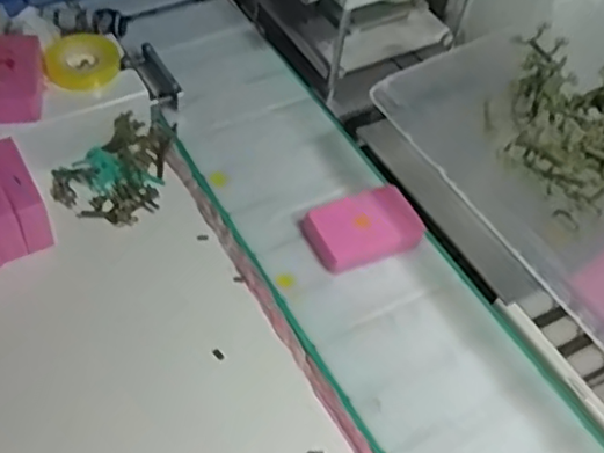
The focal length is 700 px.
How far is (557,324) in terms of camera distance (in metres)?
0.469

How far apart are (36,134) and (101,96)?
0.054m

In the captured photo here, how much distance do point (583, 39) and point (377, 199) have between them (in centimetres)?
22.3

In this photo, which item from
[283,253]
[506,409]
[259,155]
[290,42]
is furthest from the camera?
[290,42]

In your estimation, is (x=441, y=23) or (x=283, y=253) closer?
(x=283, y=253)

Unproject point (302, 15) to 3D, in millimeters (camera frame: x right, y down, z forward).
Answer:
(-2, -172, 597)

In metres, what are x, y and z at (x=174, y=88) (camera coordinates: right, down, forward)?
(-0.097, -0.103, 0.528)

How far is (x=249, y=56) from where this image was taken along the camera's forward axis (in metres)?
0.594

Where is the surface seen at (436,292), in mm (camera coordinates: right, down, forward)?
(85, 43, 462)

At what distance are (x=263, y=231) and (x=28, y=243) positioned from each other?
156 millimetres

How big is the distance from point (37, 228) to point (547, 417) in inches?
13.03

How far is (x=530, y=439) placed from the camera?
1.328ft

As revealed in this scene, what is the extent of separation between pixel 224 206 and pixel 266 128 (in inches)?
3.54

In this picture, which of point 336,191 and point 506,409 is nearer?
point 506,409

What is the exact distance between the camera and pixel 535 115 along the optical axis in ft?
1.397

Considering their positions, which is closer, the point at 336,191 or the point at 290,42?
the point at 336,191

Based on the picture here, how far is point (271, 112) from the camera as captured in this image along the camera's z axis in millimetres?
558

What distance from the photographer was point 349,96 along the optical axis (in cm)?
58.0

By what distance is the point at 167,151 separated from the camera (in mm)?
520

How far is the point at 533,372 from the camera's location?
1.425 ft

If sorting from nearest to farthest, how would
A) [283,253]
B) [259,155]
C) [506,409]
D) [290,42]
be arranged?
[506,409] → [283,253] → [259,155] → [290,42]

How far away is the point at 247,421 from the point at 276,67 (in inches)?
12.16

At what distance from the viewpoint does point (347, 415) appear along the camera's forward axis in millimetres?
405
